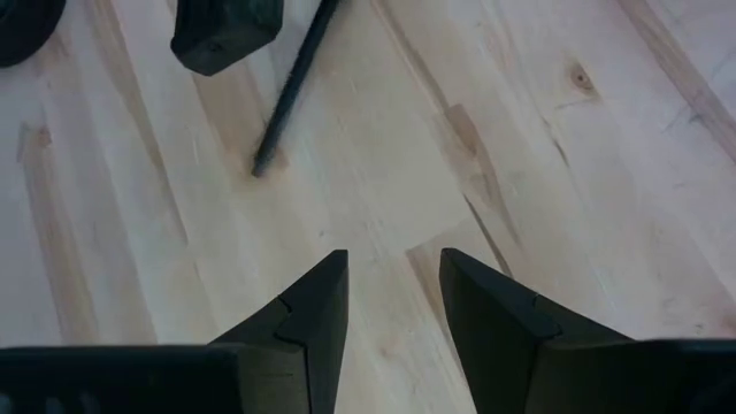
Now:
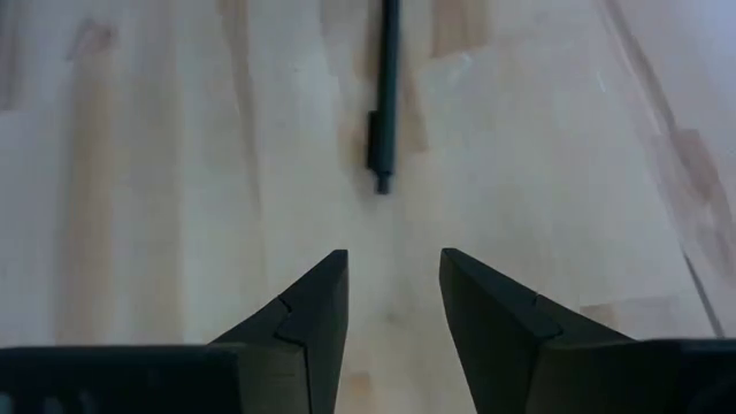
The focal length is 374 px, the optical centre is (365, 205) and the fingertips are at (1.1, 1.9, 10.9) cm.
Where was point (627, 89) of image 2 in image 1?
[411, 85]
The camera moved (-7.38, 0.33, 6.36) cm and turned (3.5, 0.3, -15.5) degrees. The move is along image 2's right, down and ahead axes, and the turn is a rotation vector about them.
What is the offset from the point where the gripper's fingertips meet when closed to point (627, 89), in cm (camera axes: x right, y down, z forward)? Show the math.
In image 1: (411, 85)
Lens distortion: small
Corrected for the turn = (411, 85) rotated by (-3.5, -0.3, 15.5) degrees = (435, 126)
Disparity in x = 435 - 627 = -192 px
Pixels from centre = 435 - 365 = 70 px
Depth = (focal length · move right - pixels from centre · move ahead) / disparity = (374 · (-7.38) - 70 · 6.36) / (-192) = (-2760.12 - 445.2) / (-192) = -3205.32 / (-192) = 16.7 cm
Right of the camera ≈ 11.8 cm
Down from the camera ≈ -5.3 cm
Offset = (right, down, depth) - fingertips = (11.8, -5.3, 16.7) - (1.1, 1.9, 10.9) = (10.7, -7.2, 5.8) cm
Would closing now pinch that exact spot? no
